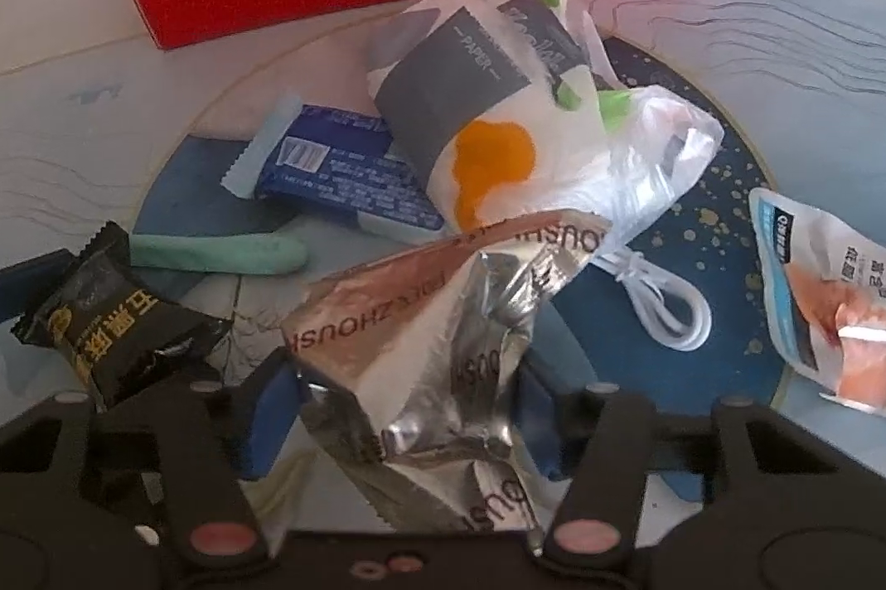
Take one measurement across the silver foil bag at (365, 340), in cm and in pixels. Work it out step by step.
True size ≈ 5.1 cm
Edge pixels: (285, 321), (512, 377)
Size in the image = √((512 − 285)² + (377 − 321)²) = 234 px
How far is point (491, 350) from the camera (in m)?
0.122
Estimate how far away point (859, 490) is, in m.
0.055
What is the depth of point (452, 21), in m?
0.196
